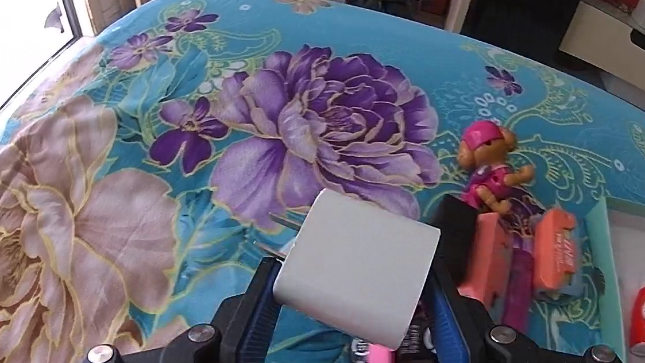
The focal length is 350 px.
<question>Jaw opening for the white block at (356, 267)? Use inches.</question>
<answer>around 1.6 in</answer>
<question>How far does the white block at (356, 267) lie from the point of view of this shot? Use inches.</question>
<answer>around 4.0 in</answer>
